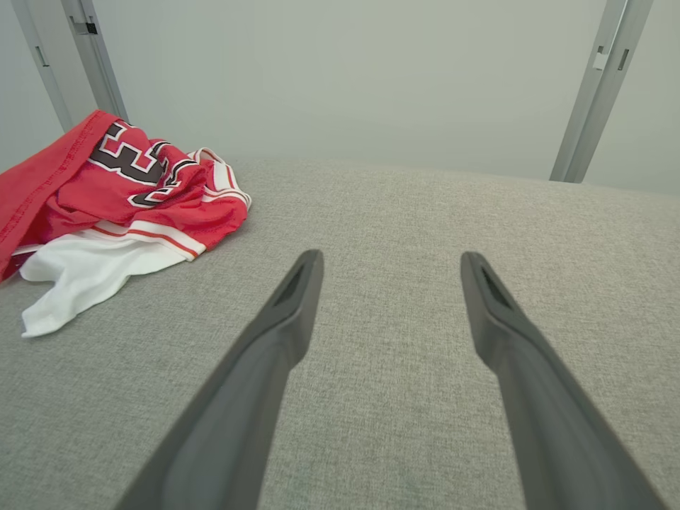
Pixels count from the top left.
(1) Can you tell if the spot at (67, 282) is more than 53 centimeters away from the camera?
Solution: No.
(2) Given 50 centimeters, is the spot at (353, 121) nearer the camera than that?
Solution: No.
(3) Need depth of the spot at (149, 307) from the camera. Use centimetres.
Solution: 25.3 centimeters.
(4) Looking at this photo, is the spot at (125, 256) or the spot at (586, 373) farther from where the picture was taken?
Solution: The spot at (125, 256).
